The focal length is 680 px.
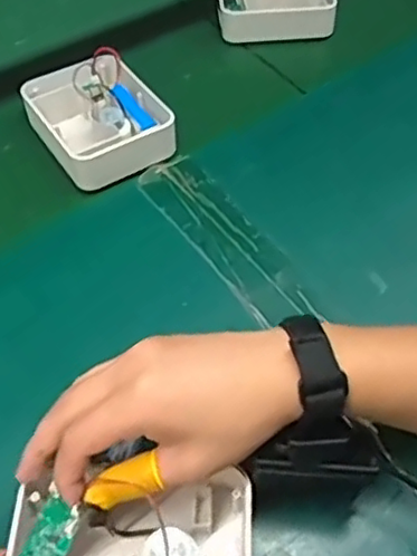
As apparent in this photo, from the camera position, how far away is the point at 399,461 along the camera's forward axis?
456 millimetres

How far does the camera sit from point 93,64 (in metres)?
0.64

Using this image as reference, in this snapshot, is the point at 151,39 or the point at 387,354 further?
the point at 151,39

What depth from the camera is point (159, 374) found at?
1.181ft

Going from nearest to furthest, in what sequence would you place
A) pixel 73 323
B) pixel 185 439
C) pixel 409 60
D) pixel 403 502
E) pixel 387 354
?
pixel 185 439 → pixel 387 354 → pixel 403 502 → pixel 73 323 → pixel 409 60

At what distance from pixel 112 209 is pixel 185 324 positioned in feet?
0.41

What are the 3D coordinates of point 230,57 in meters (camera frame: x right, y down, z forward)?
(0.023, -0.235, 0.703)

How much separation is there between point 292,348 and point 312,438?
0.172 ft

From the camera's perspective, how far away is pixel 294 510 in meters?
0.45

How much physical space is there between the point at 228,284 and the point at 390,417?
0.17 m

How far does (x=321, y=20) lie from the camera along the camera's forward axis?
2.299 ft

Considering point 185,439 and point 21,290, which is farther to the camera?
point 21,290

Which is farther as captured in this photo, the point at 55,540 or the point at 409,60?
the point at 409,60

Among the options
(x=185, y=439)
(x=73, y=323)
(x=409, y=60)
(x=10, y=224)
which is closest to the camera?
(x=185, y=439)

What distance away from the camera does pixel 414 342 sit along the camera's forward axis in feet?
1.31

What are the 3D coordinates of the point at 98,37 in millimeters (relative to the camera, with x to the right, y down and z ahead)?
(-122, -266, 738)

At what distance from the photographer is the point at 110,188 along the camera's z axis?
23.10 inches

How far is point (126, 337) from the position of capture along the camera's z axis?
0.51 meters

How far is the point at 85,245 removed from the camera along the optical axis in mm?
549

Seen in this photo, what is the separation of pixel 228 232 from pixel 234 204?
3.0cm

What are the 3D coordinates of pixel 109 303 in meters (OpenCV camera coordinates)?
(-0.073, 0.017, 0.523)

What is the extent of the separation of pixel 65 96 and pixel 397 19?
371 millimetres

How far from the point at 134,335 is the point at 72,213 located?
126 millimetres
